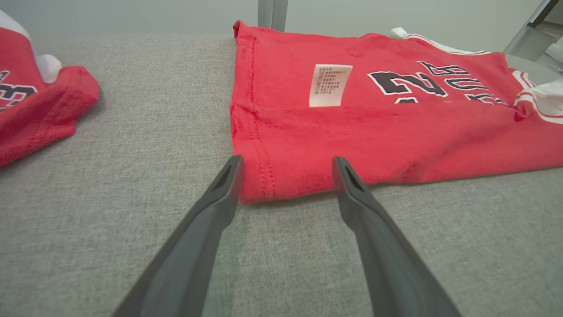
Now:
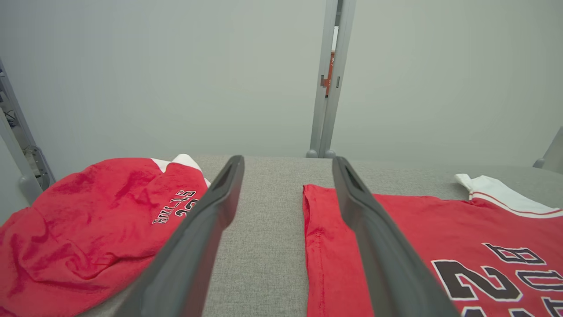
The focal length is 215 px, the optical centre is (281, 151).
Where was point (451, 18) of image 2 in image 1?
out of view
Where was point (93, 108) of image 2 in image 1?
out of view
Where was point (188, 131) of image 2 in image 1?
[72, 14]
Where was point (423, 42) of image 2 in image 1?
out of view
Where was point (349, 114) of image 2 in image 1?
out of view
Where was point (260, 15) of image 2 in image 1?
out of view
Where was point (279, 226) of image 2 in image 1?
[189, 122]
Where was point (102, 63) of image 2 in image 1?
out of view
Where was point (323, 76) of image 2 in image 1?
out of view
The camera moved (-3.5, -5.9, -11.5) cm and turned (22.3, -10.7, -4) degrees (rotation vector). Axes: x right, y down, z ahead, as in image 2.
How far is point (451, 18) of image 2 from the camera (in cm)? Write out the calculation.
In image 1: out of view, so can't triangulate
Depth ~ 60.9 cm
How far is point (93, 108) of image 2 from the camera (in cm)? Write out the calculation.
In image 1: out of view, so can't triangulate
Depth ~ 68.1 cm
